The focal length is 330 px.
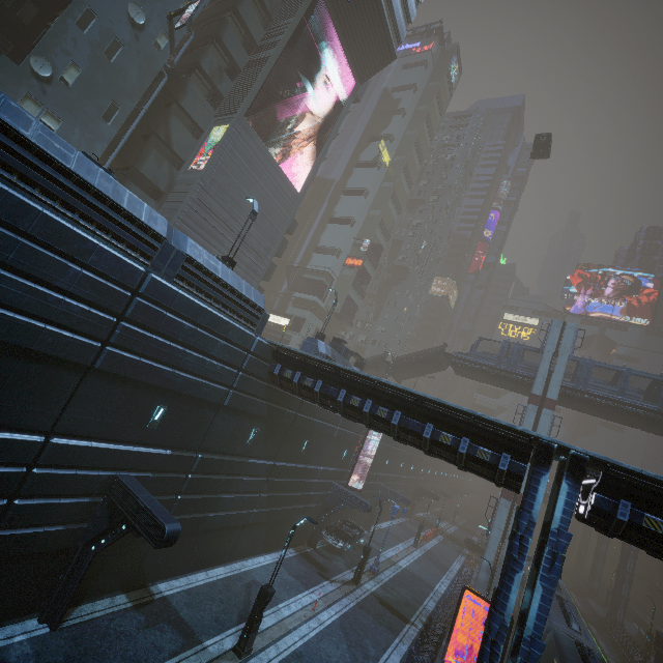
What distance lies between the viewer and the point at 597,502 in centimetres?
988

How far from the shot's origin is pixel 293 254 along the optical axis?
57844mm

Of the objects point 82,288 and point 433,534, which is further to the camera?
point 433,534

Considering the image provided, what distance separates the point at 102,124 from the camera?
19.6 meters

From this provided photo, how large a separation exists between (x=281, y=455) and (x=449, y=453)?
11602mm

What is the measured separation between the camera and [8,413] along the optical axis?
9.41 m

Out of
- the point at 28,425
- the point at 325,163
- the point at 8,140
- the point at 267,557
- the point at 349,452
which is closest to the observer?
the point at 8,140

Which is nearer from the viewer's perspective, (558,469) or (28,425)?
(28,425)

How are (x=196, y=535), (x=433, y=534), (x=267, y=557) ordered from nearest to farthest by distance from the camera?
1. (x=196, y=535)
2. (x=267, y=557)
3. (x=433, y=534)

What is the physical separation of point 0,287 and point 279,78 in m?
47.5

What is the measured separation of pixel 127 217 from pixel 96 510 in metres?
10.3

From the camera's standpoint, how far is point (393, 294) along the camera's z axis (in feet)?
229

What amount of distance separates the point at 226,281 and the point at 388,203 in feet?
165

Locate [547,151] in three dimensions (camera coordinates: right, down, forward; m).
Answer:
(26.31, -21.89, 40.38)

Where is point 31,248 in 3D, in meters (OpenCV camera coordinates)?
(-7.99, -2.22, 8.83)

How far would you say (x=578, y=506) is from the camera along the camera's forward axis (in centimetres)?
1194

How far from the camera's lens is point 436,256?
7550cm

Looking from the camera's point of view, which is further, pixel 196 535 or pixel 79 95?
pixel 79 95

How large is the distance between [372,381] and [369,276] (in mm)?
44720

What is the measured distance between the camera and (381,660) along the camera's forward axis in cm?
1648

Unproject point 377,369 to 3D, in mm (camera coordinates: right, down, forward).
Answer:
(5693, 4669, 40938)

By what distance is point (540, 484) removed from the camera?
34.8ft

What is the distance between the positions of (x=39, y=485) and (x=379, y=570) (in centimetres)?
2564
